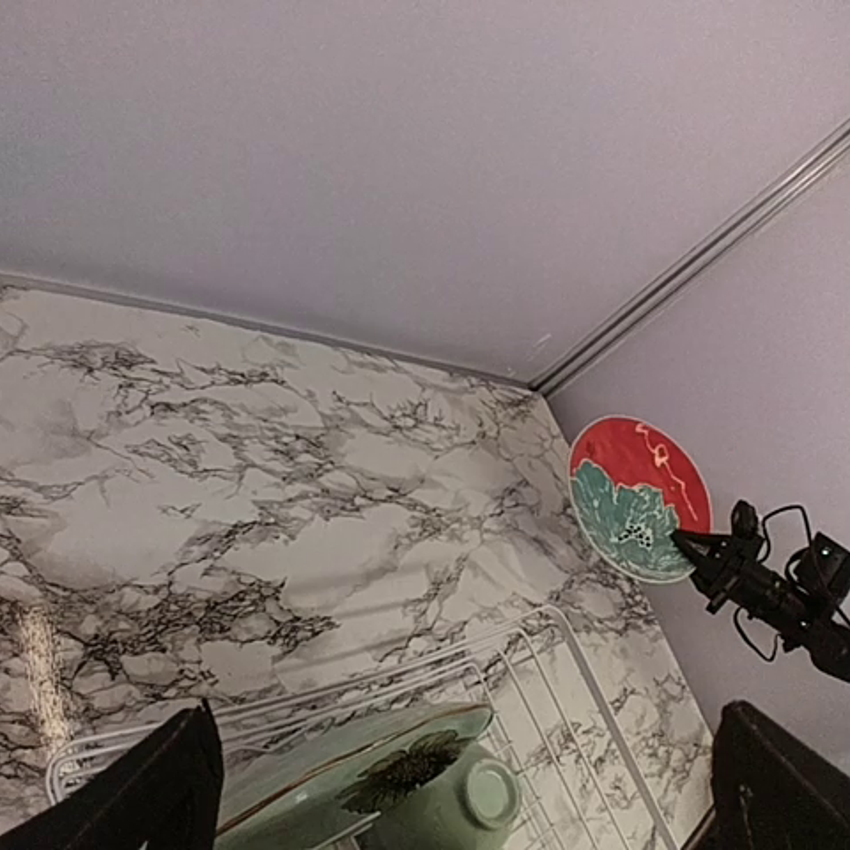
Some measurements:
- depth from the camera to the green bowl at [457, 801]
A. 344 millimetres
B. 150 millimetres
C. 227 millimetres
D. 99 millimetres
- A
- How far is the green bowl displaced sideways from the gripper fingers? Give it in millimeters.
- 3 millimetres left
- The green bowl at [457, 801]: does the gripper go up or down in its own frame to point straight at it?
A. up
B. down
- B
